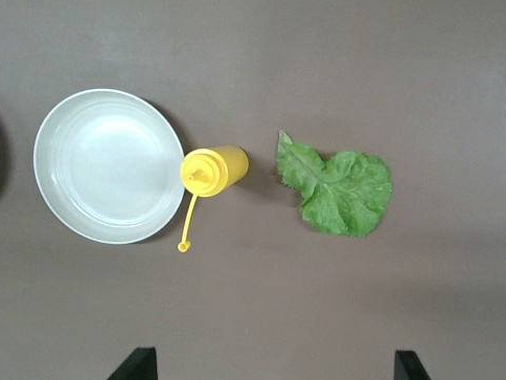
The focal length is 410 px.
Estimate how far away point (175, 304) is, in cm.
57.3
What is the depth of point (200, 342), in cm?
58.4
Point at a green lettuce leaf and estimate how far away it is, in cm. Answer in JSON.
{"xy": [337, 193], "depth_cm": 52.4}
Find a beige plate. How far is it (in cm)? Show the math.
Position in the image: (111, 165)
Opposite edges: (108, 89), (108, 243)
Apparent size = 243 - 89 = 154 px
True size ≈ 19.7 cm
Depth = focal length * true size / apparent size = 410 * 19.7 / 154 = 52.4 cm
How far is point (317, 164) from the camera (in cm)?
51.0
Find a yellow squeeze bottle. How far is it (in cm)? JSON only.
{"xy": [214, 169], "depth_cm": 38.6}
